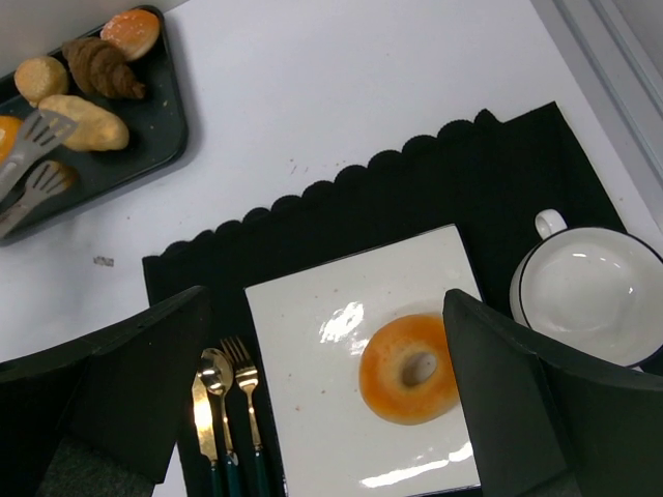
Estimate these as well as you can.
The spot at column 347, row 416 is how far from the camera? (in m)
Seen from the camera, the spot at column 347, row 416 lies at a depth of 0.362 m.
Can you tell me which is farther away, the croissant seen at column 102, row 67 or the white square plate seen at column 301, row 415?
In terms of distance to the camera, between the croissant seen at column 102, row 67 and the white square plate seen at column 301, row 415 the larger belongs to the croissant.
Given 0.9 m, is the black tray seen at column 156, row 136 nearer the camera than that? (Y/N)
Y
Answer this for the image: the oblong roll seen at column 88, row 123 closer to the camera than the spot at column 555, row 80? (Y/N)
N
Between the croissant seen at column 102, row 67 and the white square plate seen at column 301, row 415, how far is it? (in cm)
The real-world distance between the white square plate seen at column 301, row 415 and the croissant seen at column 102, row 67 is approximately 46.1 cm.
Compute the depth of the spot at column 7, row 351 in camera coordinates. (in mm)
From the viewpoint of this photo, the spot at column 7, row 351 is 491 mm away.
